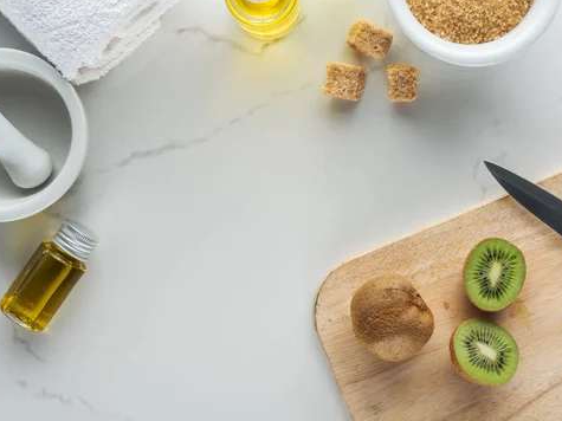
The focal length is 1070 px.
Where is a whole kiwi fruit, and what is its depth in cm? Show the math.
Location: (391, 318)
Endpoints: (368, 282), (413, 354)
Span in the image = √((413 − 368)² + (354 − 282)²) = 85 px
Actual span ≈ 5.1 cm
Distance from the camera = focal length × actual span ÷ span in the image = 1070 × 5.1 ÷ 85 = 64.2 cm
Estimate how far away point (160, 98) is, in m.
0.687
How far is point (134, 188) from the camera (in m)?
0.691
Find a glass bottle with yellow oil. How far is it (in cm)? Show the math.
Location: (49, 277)
Endpoints: (15, 323), (85, 227)
Span in the image = √((85 − 15)² + (323 − 227)²) = 119 px
Actual span ≈ 7.4 cm
Distance from the camera = focal length × actual span ÷ span in the image = 1070 × 7.4 ÷ 119 = 66.5 cm
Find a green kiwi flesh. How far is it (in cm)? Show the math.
Location: (493, 274)
Endpoints: (485, 310), (502, 239)
Span in the image = √((502 − 485)² + (310 − 239)²) = 73 px
Actual span ≈ 4.5 cm
Distance from the camera = focal length × actual span ÷ span in the image = 1070 × 4.5 ÷ 73 = 66.0 cm
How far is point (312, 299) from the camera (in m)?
0.690
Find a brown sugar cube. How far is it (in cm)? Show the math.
Location: (344, 82)
Endpoints: (327, 77), (365, 86)
Span in the image = √((365 − 327)² + (86 − 77)²) = 39 px
Actual span ≈ 2.4 cm
Distance from the camera = focal length × actual span ÷ span in the image = 1070 × 2.4 ÷ 39 = 65.8 cm
